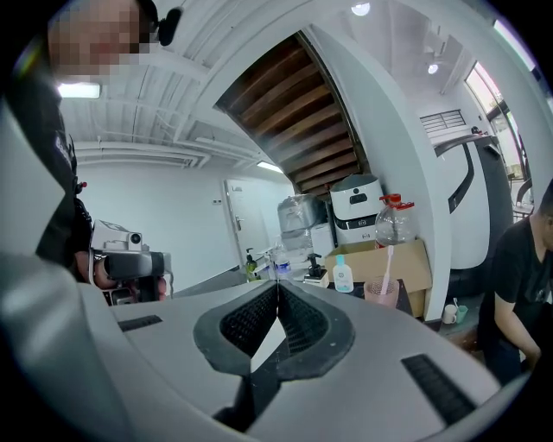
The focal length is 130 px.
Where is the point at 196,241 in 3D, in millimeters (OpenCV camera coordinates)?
(-1447, 429, 2061)

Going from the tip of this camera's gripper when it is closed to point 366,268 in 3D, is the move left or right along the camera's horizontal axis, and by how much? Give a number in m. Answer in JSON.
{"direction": "right", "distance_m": 0.484}

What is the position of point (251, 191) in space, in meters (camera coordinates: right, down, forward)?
(-0.708, -0.669, 3.279)

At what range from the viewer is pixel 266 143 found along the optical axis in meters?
1.893

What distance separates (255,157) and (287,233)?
6.780 feet

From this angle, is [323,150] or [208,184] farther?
[208,184]

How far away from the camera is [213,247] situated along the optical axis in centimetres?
229.0

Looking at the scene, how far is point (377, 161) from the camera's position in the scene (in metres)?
1.230

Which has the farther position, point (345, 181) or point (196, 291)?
point (345, 181)

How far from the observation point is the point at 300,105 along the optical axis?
1284 millimetres

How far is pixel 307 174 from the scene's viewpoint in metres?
2.331

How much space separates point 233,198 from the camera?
2831mm

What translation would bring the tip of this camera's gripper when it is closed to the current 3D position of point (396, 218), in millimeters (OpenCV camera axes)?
(664, -43, 474)

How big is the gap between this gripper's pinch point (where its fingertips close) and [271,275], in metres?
0.505

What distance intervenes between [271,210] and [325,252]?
9.338ft

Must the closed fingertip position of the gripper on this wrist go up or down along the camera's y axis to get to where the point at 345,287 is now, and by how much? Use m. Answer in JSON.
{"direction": "down", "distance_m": 0.180}

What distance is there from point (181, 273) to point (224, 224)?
1.217 metres

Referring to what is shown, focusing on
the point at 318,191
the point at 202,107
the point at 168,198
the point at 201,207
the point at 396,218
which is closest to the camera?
the point at 396,218

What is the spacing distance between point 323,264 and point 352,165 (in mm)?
1863

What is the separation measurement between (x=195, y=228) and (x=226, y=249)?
2.465 ft

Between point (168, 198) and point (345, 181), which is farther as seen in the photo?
point (168, 198)

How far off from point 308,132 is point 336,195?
106.7cm

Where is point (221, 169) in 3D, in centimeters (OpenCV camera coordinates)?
(-128.2, -107.3, 270.8)

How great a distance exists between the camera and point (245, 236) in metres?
2.896

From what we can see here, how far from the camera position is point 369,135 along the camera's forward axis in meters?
1.103

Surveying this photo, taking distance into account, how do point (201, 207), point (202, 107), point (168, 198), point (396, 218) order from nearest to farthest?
point (396, 218)
point (202, 107)
point (168, 198)
point (201, 207)

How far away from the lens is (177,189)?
194.1 centimetres
